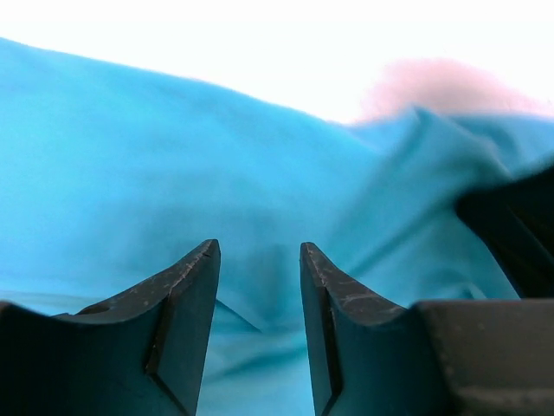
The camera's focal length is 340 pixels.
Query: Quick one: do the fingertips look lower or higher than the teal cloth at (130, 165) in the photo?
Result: In the photo, the fingertips appear lower than the teal cloth at (130, 165).
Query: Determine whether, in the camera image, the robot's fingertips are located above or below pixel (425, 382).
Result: The robot's fingertips appear above pixel (425, 382) in the camera image.
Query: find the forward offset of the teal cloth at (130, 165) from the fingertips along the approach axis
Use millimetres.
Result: Looks like 28 mm.
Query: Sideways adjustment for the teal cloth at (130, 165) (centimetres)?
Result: For the teal cloth at (130, 165): 5.7 cm to the left.
